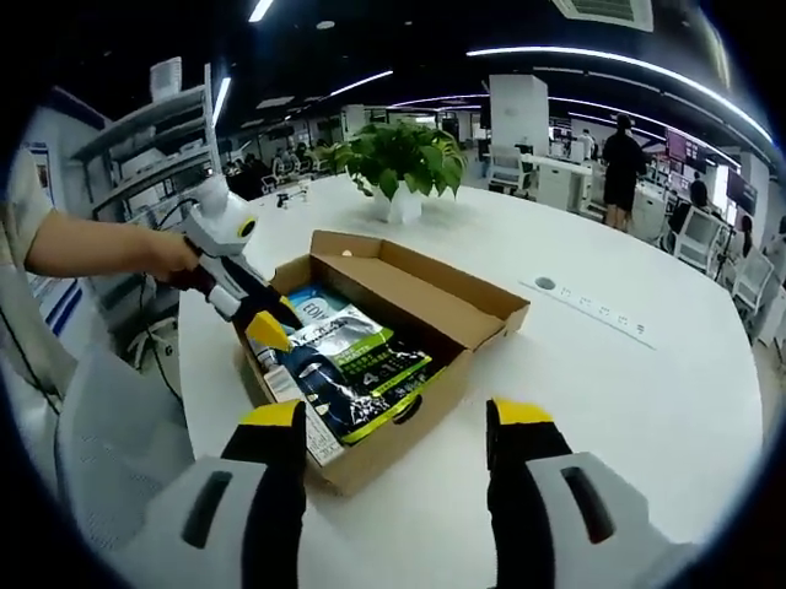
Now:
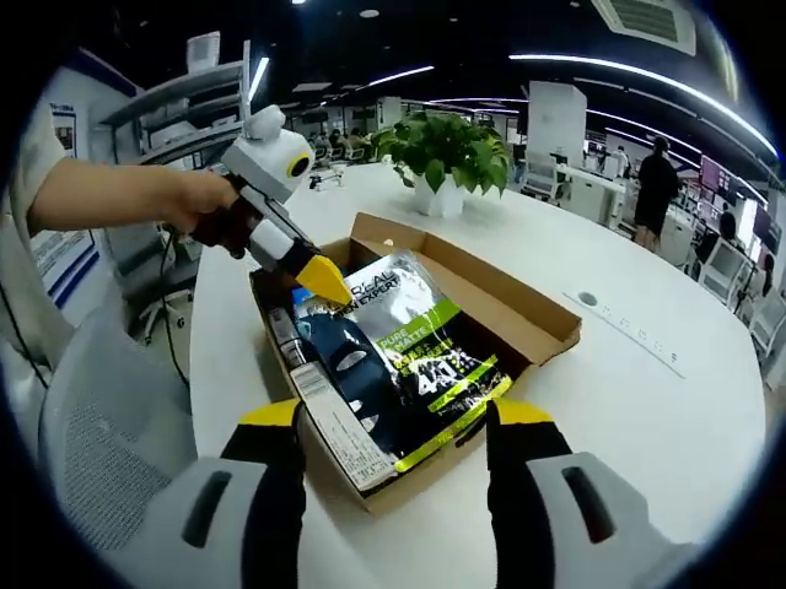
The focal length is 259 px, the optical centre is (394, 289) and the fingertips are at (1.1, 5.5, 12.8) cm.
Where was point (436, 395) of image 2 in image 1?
[379, 384]
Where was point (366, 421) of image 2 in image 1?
[321, 407]
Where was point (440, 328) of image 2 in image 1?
[389, 338]
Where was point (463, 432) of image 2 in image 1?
[403, 412]
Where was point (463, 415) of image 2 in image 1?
[403, 399]
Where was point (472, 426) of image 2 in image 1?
[410, 406]
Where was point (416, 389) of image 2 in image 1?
[362, 381]
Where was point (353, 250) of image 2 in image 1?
[313, 265]
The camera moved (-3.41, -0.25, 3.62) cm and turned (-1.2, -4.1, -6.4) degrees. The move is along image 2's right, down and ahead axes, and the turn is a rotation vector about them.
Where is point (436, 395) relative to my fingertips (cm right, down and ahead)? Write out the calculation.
In image 1: (379, 384)
Lens distortion: too large to triangulate
Depth by eye: about 17.1 cm
Right of the camera: about 3.0 cm
Down from the camera: about 7.5 cm
From the fingertips = (right, down, depth) - fingertips = (3.0, 7.5, 17.1) - (1.1, 5.5, 12.8) = (1.9, 2.0, 4.3) cm
If I closed now, would that point be between the fingertips? no
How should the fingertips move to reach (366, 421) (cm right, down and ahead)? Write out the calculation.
In image 1: (321, 407)
Lens distortion: too large to triangulate
Depth by eye: about 16.1 cm
Right of the camera: about -1.9 cm
Down from the camera: about 9.1 cm
From the fingertips = (right, down, depth) - fingertips = (-1.9, 9.1, 16.1) - (1.1, 5.5, 12.8) = (-3.0, 3.6, 3.3) cm
If I closed now, would that point be between the fingertips? no
